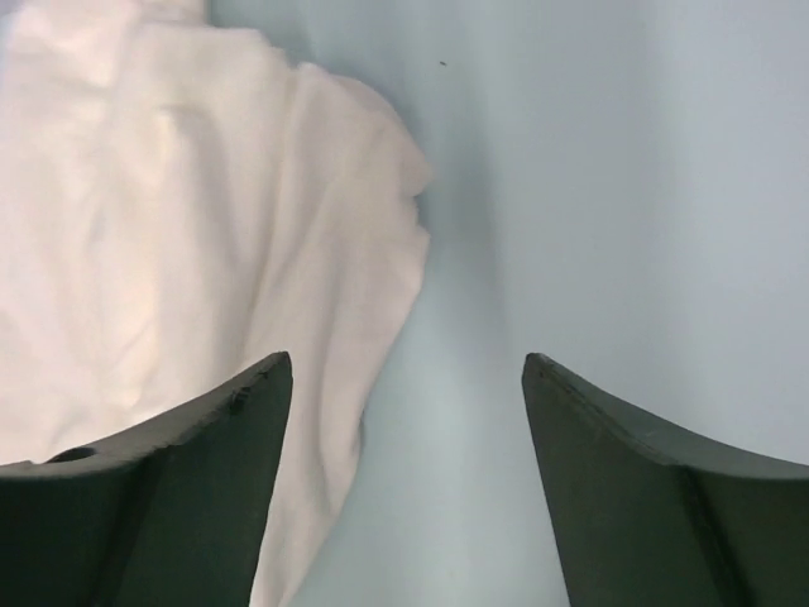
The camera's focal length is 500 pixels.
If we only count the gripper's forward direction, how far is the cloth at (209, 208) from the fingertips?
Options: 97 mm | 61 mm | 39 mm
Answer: 97 mm
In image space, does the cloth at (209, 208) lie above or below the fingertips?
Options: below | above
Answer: above
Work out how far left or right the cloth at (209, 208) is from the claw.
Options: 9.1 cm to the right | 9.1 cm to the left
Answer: 9.1 cm to the left
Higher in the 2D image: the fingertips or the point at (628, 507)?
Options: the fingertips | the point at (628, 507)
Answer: the fingertips
